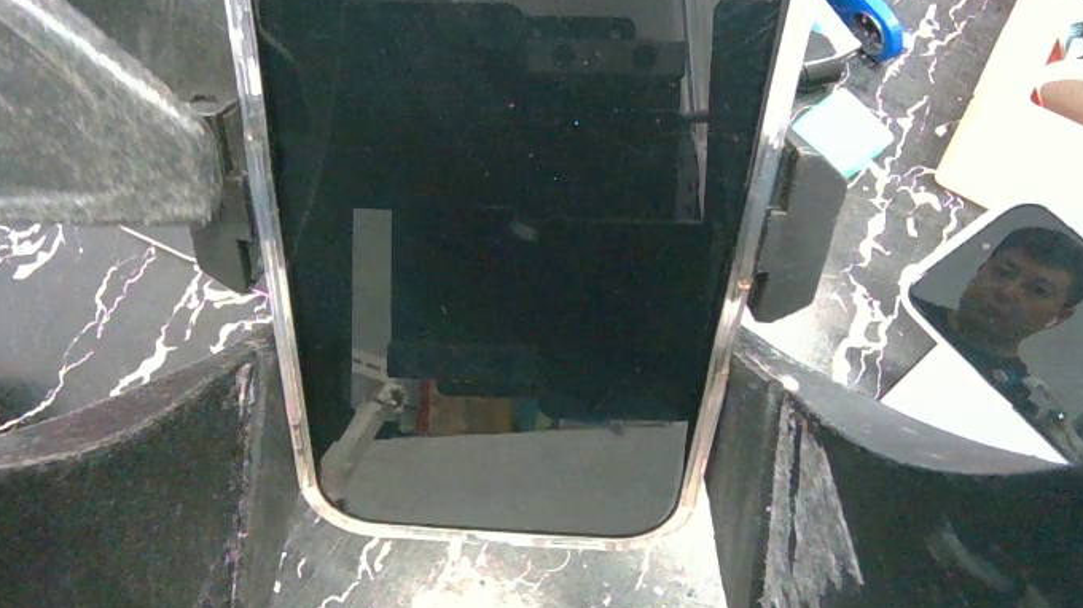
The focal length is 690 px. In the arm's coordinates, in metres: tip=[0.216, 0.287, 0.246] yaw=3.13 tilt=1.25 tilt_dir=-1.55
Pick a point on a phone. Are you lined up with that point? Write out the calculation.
Phone: pixel (502, 137)
Where the gripper would land if lowered straight down: (506, 322)
Error right in the image ≈ 0.007 m
Error up in the image ≈ 0.011 m
Image right, in the arm's axes = (cos(yaw), sin(yaw)) = (cos(3.13), sin(3.13)) = (-1.000, 0.012)
Image up, in the arm's axes = (-sin(yaw), cos(yaw)) = (-0.012, -1.000)
Move = error right · image right + error up · image up = 0.007 · (-1.000, 0.012) + 0.011 · (-0.012, -1.000) = (-0.007, -0.011) m
Target = tip + move = (0.216, 0.287) + (-0.007, -0.011) = (0.209, 0.276) m
Length of the move = √((-0.007)² + (-0.011)²) = 0.013 m
Lined up (within 0.02 m)? 0.013 < 0.02, so yes
